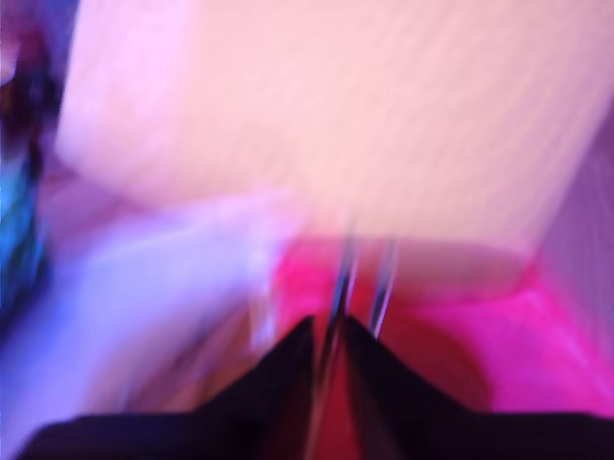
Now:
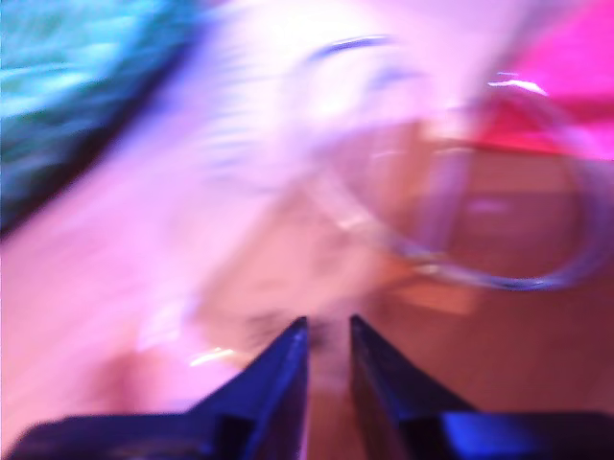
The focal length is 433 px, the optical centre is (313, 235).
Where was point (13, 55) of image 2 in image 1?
out of view
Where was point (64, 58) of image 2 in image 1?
out of view
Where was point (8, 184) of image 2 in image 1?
out of view
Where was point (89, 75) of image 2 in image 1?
out of view
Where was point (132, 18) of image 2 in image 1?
out of view
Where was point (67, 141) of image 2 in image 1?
out of view
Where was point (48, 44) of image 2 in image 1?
out of view
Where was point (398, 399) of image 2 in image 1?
on the gripper
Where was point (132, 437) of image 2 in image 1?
on the gripper
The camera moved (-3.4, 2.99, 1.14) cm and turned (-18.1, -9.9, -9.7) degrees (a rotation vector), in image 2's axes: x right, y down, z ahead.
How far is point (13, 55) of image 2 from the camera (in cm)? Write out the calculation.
Match in image 1: out of view, so can't triangulate
Depth ≈ 19.1 cm
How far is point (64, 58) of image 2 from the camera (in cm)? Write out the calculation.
Match in image 1: out of view, so can't triangulate
Depth ≈ 16.9 cm
